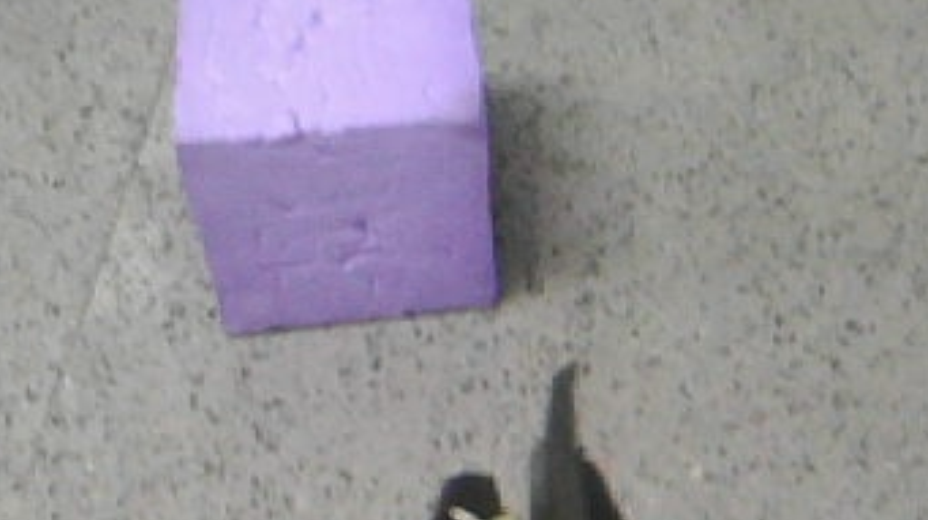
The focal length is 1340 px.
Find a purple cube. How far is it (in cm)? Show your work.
Pixel: (330, 88)
Endpoints: (178, 138), (482, 113)
Size in pixels = sqrt((482 - 178)**2 + (138 - 113)**2) = 305 px
True size ~ 5.6 cm
Distance = focal length * true size / size in pixels = 1340 * 5.6 / 305 = 24.6 cm
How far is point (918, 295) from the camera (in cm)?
29.1
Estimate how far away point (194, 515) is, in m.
0.261
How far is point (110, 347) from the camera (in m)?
0.288
